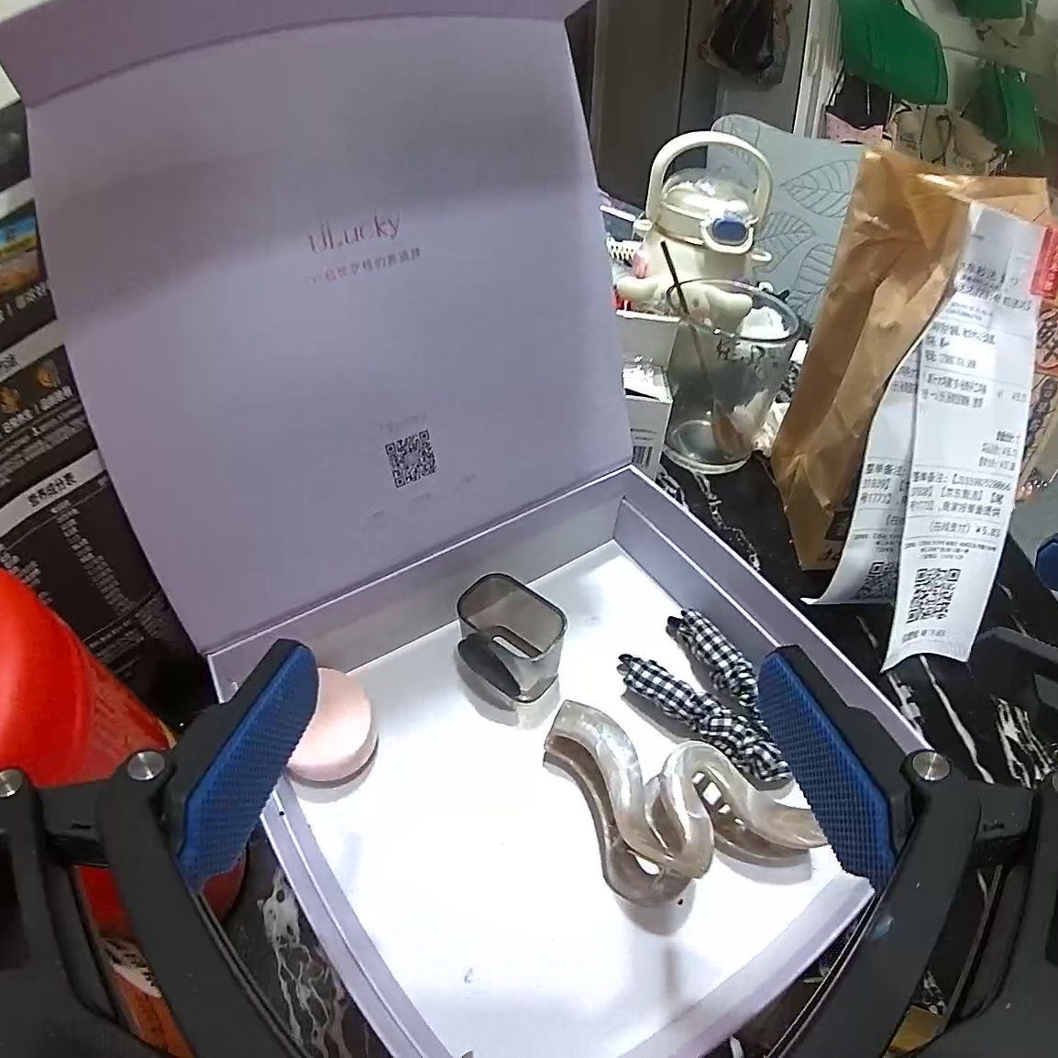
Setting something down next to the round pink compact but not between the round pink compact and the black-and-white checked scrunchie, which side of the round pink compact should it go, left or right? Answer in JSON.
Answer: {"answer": "left"}
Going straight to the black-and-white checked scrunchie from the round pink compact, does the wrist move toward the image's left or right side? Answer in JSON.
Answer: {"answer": "right"}
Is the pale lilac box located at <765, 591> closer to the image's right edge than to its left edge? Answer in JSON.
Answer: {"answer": "yes"}
